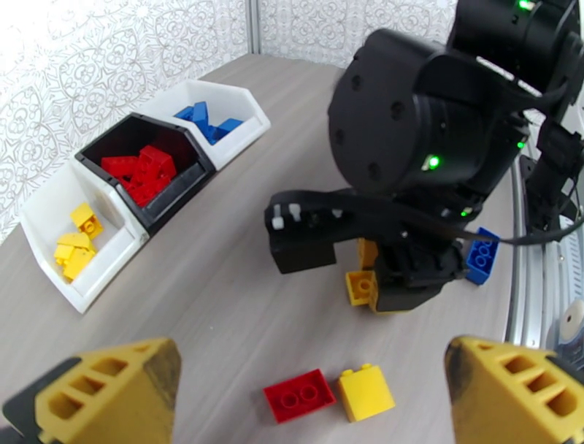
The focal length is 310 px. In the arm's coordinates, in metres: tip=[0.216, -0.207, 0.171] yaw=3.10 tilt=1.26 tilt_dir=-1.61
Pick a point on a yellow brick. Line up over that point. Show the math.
Yellow brick: pixel (366, 393)
Spot straight below the gripper: (311, 411)
Error right in the picture ≈ 0.040 m
Error up in the picture ≈ 0.011 m
Picture right, in the arm's axes = (cos(yaw), sin(yaw)) = (cos(3.10), sin(3.10)) = (-0.999, 0.042)
Picture up, in the arm's axes = (-sin(yaw), cos(yaw)) = (-0.042, -0.999)
Move = error right × picture right + error up × picture up = 0.040 × (-0.999, 0.042) + 0.011 × (-0.042, -0.999) = (-0.040, -0.009) m
Target = tip + move = (0.216, -0.207) + (-0.040, -0.009) = (0.176, -0.216) m
Length of the move = √((-0.040)² + (-0.009)²) = 0.041 m
Lined up before the move (within 0.02 m)? 0.041 ≥ 0.02, so no
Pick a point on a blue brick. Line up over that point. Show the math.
Blue brick: pixel (481, 256)
Spot straight below the gripper: (311, 411)
Error right in the picture ≈ 0.186 m
Error up in the picture ≈ 0.139 m
Picture right, in the arm's axes = (cos(yaw), sin(yaw)) = (cos(3.10), sin(3.10)) = (-0.999, 0.042)
Picture up, in the arm's axes = (-sin(yaw), cos(yaw)) = (-0.042, -0.999)
Move = error right × picture right + error up × picture up = 0.186 × (-0.999, 0.042) + 0.139 × (-0.042, -0.999) = (-0.192, -0.131) m
Target = tip + move = (0.216, -0.207) + (-0.192, -0.131) = (0.024, -0.338) m
Length of the move = √((-0.192)² + (-0.131)²) = 0.232 m
Lined up before the move (within 0.02 m)? 0.232 ≥ 0.02, so no
